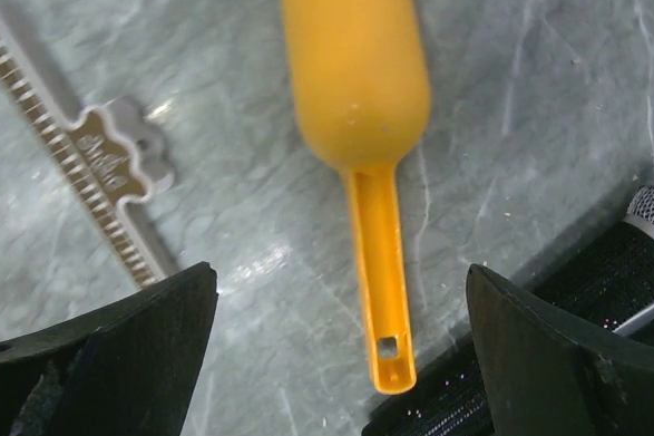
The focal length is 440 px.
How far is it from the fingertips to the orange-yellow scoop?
8.4 centimetres.
